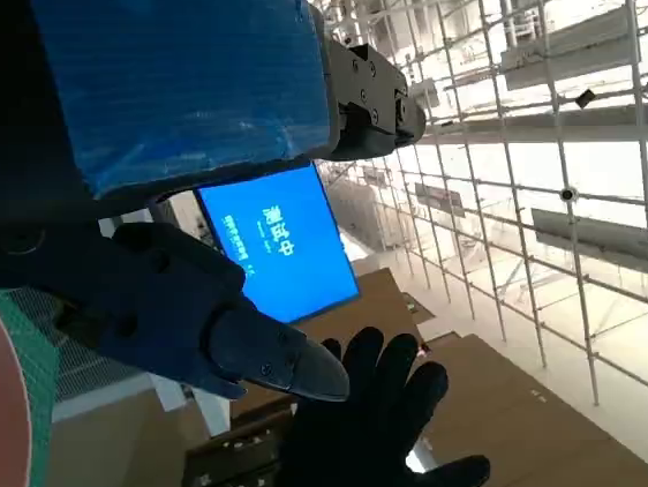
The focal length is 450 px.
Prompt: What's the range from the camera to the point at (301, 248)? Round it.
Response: 1.5 metres.

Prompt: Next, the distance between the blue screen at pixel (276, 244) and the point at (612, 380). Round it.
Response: 2.9 metres.

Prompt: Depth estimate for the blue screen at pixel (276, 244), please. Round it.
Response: 1.4 metres.

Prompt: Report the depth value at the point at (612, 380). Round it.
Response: 3.1 metres.

